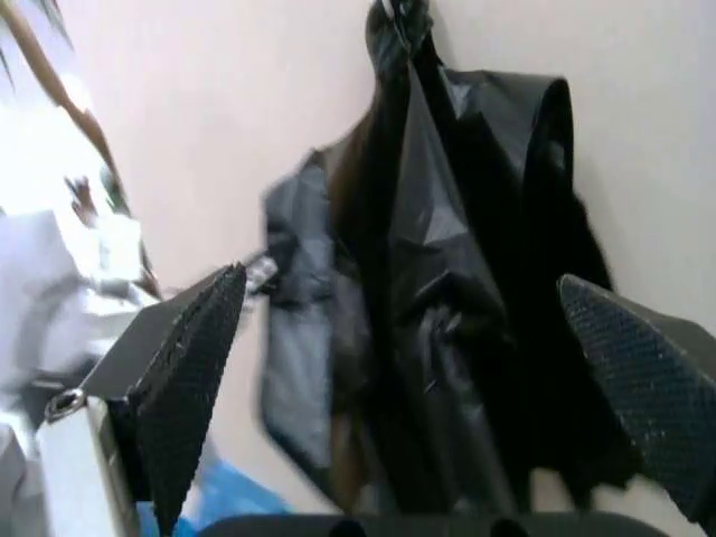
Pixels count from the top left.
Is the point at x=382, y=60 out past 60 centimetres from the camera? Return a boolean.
False
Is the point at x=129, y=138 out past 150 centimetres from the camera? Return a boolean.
False
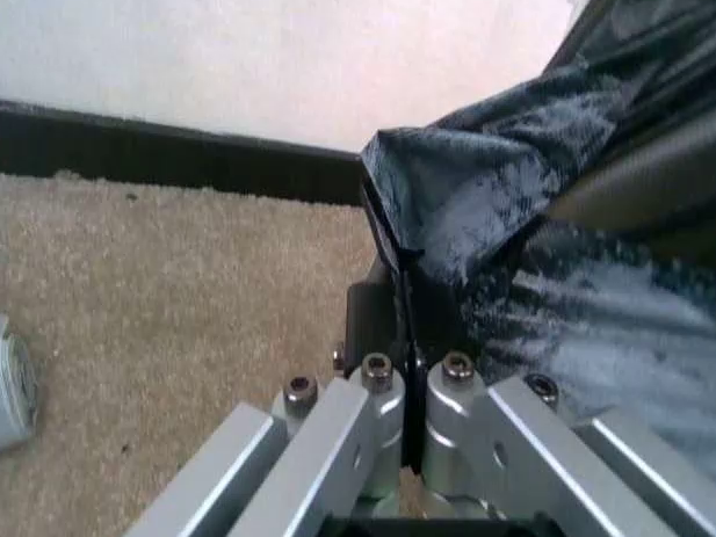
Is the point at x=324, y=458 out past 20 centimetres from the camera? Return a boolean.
False
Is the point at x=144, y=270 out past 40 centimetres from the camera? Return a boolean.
False
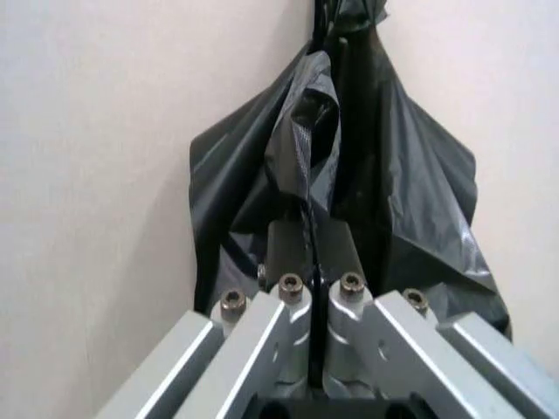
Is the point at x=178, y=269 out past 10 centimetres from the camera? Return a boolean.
True
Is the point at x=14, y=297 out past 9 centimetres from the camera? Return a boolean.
True
